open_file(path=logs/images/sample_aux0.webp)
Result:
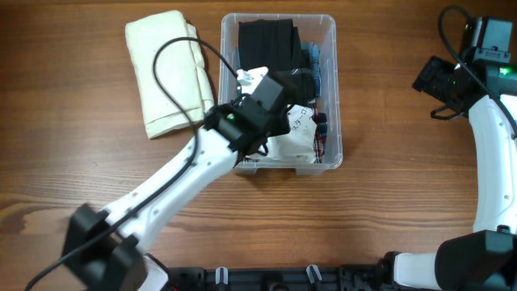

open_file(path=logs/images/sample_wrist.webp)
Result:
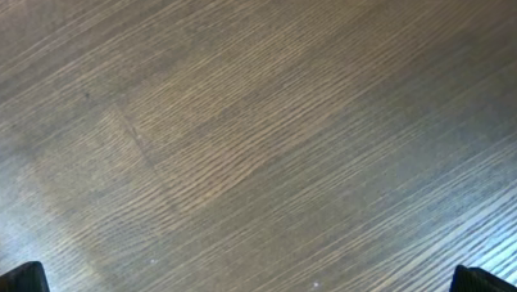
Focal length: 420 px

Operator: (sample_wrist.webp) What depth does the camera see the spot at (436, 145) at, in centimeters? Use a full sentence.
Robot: The distance from the camera to the spot at (436, 145) is 31.4 cm.
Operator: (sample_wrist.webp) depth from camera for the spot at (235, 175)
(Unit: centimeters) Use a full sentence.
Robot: The estimated depth of the spot at (235, 175) from the camera is 31.0 cm.
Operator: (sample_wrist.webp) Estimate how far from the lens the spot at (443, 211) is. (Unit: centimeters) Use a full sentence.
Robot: The scene depth at the spot at (443, 211) is 31.2 cm.
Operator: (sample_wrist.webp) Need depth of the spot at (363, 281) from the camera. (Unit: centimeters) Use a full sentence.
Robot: The spot at (363, 281) sits 30.9 cm from the camera.
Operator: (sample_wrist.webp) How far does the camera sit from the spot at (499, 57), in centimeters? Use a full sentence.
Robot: The distance between the camera and the spot at (499, 57) comes out to 31.8 cm.
